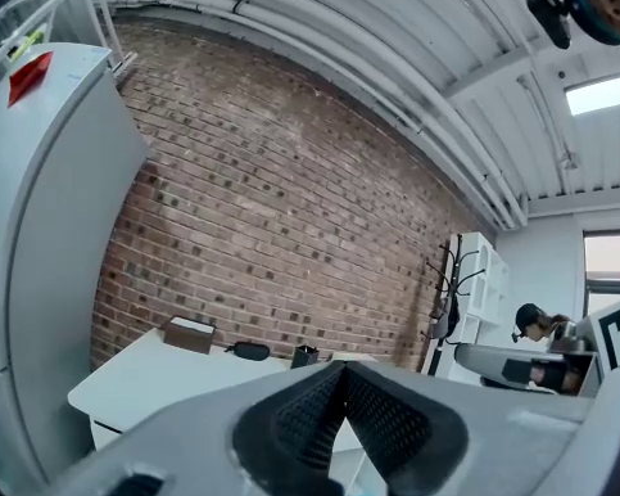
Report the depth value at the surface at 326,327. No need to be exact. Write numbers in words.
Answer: one hundred four centimetres
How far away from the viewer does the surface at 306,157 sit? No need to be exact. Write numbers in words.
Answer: one hundred eight centimetres
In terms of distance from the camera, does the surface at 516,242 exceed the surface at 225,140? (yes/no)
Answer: yes
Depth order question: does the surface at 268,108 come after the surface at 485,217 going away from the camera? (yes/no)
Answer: no
